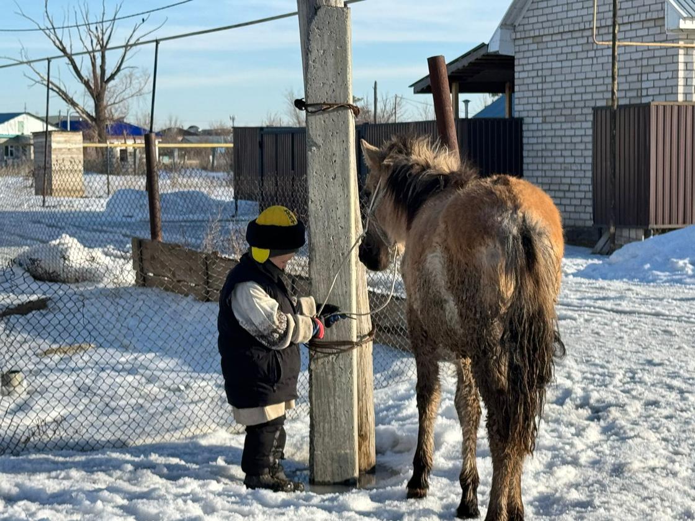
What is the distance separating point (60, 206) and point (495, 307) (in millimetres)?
20912

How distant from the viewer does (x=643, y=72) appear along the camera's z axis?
659 inches

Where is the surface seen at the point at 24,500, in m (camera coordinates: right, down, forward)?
(-1.60, 1.19, 4.11)

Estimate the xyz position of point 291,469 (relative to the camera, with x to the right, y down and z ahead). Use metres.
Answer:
(-0.34, 1.29, 5.09)

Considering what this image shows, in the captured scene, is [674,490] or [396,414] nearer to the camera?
[674,490]

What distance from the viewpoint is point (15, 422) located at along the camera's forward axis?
19.5ft

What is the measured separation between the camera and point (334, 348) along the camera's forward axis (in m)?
4.69

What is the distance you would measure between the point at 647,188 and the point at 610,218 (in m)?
0.88

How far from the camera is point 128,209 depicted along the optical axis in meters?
23.8

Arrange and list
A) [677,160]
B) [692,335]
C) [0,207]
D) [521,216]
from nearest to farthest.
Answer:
[521,216] → [692,335] → [677,160] → [0,207]

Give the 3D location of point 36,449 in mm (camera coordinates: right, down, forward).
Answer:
(-1997, 1216, 5320)

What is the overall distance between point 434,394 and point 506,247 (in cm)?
123

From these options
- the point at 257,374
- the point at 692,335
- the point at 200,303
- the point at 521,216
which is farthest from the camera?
the point at 200,303

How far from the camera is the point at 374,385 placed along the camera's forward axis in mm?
6664

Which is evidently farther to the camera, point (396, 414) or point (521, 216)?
point (396, 414)

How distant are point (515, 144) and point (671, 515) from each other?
15.4m

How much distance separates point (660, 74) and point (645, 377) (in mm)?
11759

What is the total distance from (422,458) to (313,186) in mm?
1604

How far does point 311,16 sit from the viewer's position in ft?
14.8

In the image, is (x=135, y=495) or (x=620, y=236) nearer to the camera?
(x=135, y=495)

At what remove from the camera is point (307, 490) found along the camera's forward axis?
470 centimetres

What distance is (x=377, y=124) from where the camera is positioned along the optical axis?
1917 centimetres

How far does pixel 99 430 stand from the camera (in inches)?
231
